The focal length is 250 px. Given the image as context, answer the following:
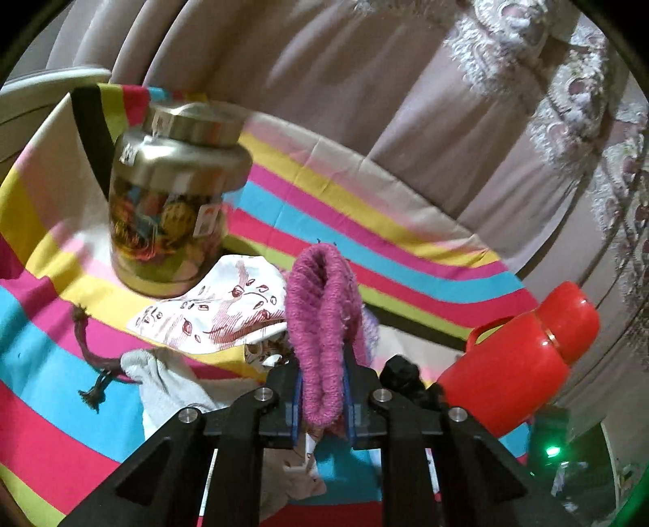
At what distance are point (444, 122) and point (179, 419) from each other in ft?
1.832

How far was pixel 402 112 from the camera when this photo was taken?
1.296 feet

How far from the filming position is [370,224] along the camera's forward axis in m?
0.518

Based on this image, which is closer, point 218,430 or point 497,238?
point 218,430

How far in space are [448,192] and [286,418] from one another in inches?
23.18

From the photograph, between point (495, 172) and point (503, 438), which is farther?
point (495, 172)

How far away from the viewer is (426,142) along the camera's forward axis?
420mm

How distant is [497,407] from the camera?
0.194 metres

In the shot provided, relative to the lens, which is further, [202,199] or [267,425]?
[202,199]

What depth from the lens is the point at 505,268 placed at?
506mm

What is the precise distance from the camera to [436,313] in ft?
1.536

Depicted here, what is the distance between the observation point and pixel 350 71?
1.090ft

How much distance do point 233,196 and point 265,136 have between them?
28.1 cm

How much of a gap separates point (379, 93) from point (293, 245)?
33.7cm

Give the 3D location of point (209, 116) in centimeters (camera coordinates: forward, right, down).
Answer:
(14.7, -8.4, -12.3)

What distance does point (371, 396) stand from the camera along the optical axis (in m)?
0.075

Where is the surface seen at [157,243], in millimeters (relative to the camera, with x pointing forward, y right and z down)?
(171, -132, -29)

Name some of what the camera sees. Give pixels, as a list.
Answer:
- striped cloth [48,357]
- magenta knit sock [322,320]
